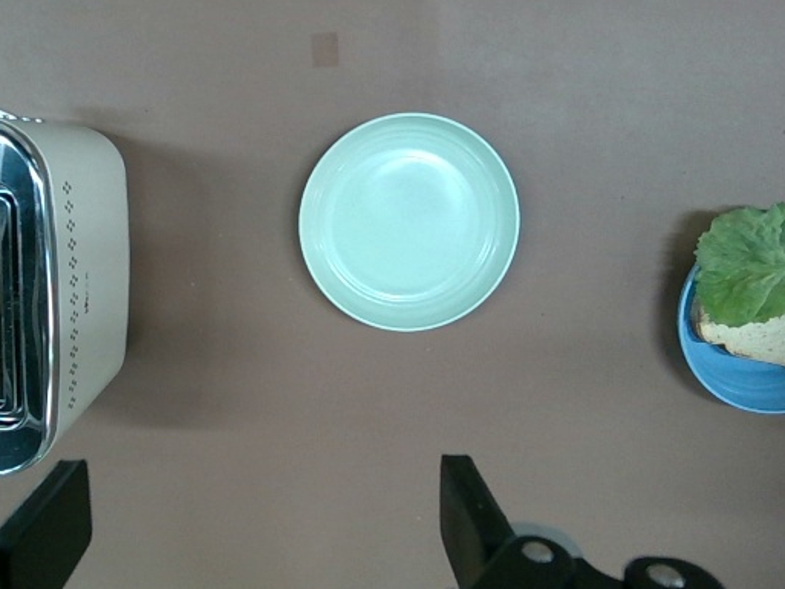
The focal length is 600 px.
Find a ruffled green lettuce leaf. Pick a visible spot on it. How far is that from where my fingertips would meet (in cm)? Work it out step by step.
Where the fingertips would meet: pixel (269, 471), depth ≈ 16.4 cm
Ruffled green lettuce leaf: pixel (745, 248), depth ≈ 52.5 cm
Forward = object depth - fingertip depth = 52.5 - 16.4 = 36.1 cm
Right of the fingertips ≈ 40.3 cm
Down from the fingertips ≈ -6.1 cm
Straight-line distance = sqrt(forward^2 + right^2 + down^2) = sqrt(36.1^2 + 40.3^2 + (-6.1)^2) = 54.4 cm
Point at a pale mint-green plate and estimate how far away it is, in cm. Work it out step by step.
Position in the image: (409, 218)
Edge pixels: (299, 222), (519, 222)
Span in the image = 519 - 299 = 220 px
Actual span ≈ 20.0 cm
Depth = focal length * actual span / span in the image = 600 * 20.0 / 220 = 54.5 cm
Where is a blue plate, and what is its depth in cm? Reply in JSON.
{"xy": [749, 384], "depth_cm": 56.8}
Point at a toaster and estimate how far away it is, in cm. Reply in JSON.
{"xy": [14, 201], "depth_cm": 37.5}
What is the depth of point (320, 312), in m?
0.572
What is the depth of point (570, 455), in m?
0.594
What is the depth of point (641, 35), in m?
0.530
